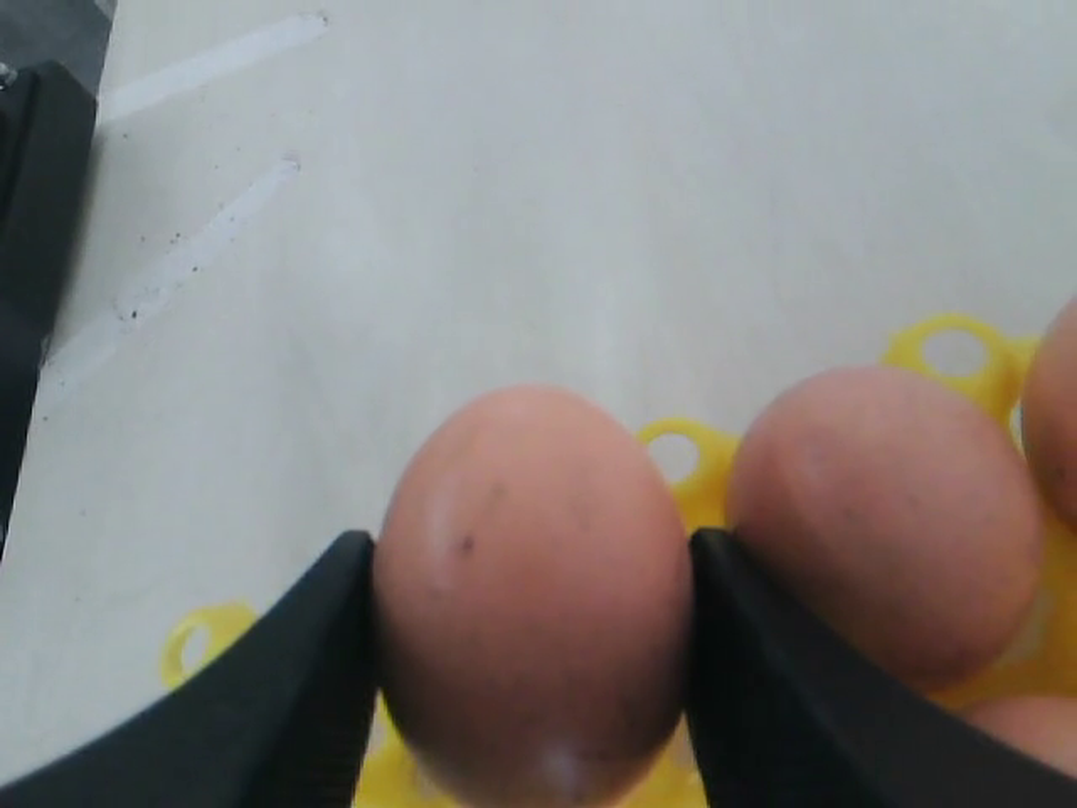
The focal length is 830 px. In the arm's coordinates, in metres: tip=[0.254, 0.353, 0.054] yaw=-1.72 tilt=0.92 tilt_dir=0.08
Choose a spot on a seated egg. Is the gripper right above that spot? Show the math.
Seated egg: at (891, 524)
Where the gripper would land: (531, 589)
Error right in the image ≈ 0.049 m
Error up in the image ≈ 0.004 m
Image right, in the arm's axes = (cos(yaw), sin(yaw)) = (cos(-1.72), sin(-1.72)) = (-0.149, -0.989)
Image up, in the arm's axes = (-sin(yaw), cos(yaw)) = (0.989, -0.149)
Move = error right × image right + error up × image up = 0.049 × (-0.149, -0.989) + 0.004 × (0.989, -0.149) = (-0.003, -0.049) m
Target = tip + move = (0.254, 0.353) + (-0.003, -0.049) = (0.251, 0.304) m
Distance to move = √((-0.003)² + (-0.049)²) = 0.049 m
Lined up (within 0.02 m)? 0.049 ≥ 0.02, so no
